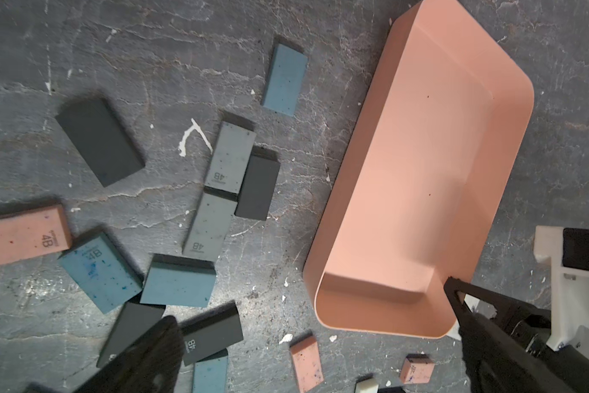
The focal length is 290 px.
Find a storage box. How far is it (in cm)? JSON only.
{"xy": [423, 175], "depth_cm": 29.9}
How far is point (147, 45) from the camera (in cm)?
17.9
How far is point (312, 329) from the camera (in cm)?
27.0
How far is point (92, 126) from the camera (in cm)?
16.6
